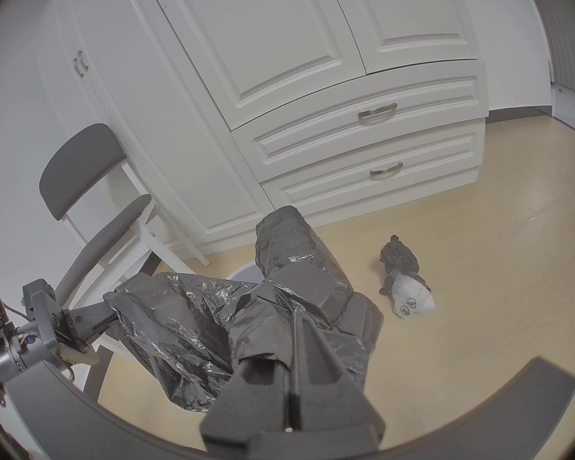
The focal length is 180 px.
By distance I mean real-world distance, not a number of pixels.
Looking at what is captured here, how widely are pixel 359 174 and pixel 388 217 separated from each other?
0.193 m

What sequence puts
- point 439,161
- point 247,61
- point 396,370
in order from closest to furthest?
point 396,370, point 247,61, point 439,161

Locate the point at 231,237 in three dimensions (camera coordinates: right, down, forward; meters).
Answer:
(-0.251, 0.034, 0.781)

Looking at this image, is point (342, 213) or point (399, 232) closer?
point (399, 232)

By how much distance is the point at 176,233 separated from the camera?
2.280ft

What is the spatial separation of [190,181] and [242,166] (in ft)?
0.706

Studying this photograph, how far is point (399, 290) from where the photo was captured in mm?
346

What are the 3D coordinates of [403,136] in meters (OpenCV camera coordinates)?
(0.334, -0.264, 0.419)

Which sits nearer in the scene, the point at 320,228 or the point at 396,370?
the point at 396,370

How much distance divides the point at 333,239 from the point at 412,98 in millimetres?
500

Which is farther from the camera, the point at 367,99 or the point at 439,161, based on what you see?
the point at 439,161

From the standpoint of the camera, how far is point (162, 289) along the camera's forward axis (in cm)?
16.0

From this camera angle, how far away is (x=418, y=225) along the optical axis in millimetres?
497

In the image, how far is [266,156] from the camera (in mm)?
504

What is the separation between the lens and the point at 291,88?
1.234 ft

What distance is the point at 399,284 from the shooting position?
0.353m

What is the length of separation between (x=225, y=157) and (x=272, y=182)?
0.558 feet

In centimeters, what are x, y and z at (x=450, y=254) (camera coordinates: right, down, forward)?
(44.8, 7.2, 38.3)

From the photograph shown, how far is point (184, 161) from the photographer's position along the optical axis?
53.4 centimetres

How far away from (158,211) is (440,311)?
0.951 metres

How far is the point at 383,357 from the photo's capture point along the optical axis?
30.8 cm

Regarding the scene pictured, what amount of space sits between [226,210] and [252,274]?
15.93 inches

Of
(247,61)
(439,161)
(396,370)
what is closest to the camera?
(396,370)
